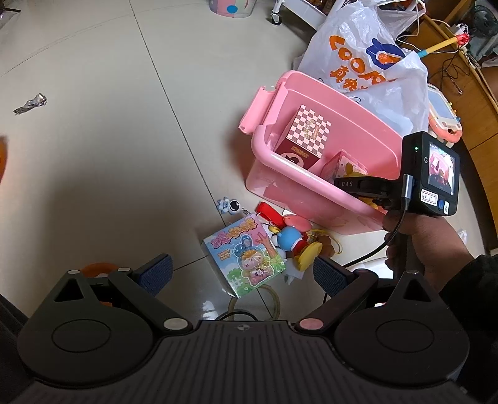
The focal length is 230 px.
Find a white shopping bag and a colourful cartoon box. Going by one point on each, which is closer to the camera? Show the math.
White shopping bag: at (353, 53), depth ≈ 37.7 cm
Colourful cartoon box: at (244, 254), depth ≈ 29.8 cm
Compare the depths: 29.8 < 37.7
Closer to the camera: colourful cartoon box
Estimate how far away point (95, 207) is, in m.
0.335
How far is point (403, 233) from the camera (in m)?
0.197
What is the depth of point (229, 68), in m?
0.495
